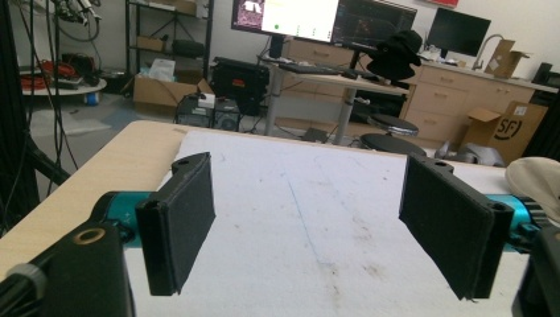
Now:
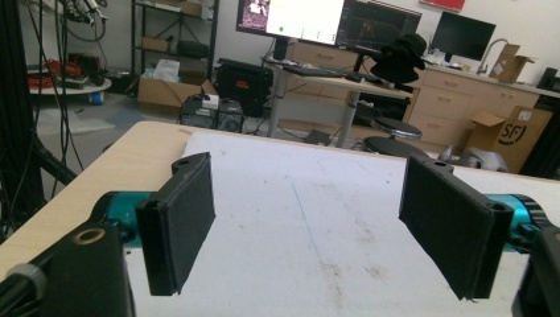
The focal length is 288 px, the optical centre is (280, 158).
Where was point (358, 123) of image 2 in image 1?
[355, 120]
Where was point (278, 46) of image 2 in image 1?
[273, 44]
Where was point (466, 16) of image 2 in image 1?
[462, 12]
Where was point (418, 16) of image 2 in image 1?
[413, 12]
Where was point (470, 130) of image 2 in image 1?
[467, 125]
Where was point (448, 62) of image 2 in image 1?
[444, 58]
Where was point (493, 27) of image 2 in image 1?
[488, 22]
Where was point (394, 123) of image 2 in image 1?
[390, 120]
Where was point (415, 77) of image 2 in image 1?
[411, 73]
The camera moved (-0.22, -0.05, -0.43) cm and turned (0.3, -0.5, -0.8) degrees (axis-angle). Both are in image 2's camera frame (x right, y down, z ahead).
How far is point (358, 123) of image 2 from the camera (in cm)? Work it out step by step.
Match in image 1: (355, 120)
Lens distortion: small
With the camera's turn undone = (355, 120) rotated by (-0.3, 0.5, 0.8) degrees = (358, 123)
Parallax in x = 358 - 358 = 0 px, too small to triangulate
Depth ≈ 275.8 cm
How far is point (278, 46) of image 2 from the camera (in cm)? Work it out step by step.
Match in image 1: (273, 44)
Lens distortion: small
With the camera's turn undone = (273, 44) rotated by (-0.3, 0.5, 0.8) degrees = (277, 46)
Parallax in x = 277 - 278 = -1 px, too small to triangulate
Depth ≈ 186.9 cm
